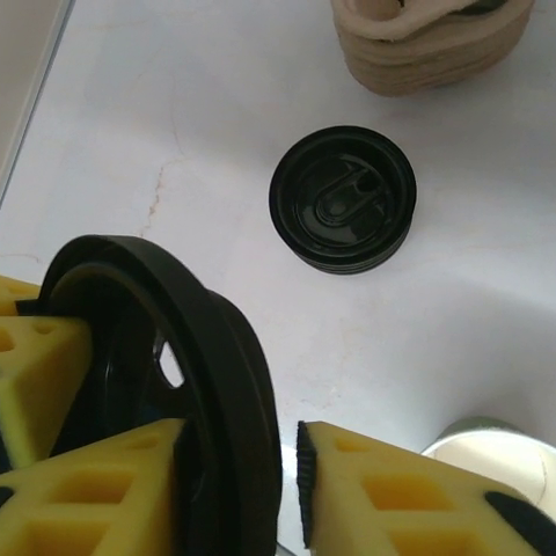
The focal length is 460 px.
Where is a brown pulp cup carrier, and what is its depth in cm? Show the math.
Location: (418, 45)
Edge pixels: (342, 48), (512, 48)
Apparent size = 512 - 342 = 170 px
Real size ≈ 9.6 cm
Depth = focal length · real size / apparent size = 460 · 9.6 / 170 = 26.0 cm
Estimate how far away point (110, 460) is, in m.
0.07
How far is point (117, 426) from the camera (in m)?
0.12
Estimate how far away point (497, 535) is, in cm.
5.4
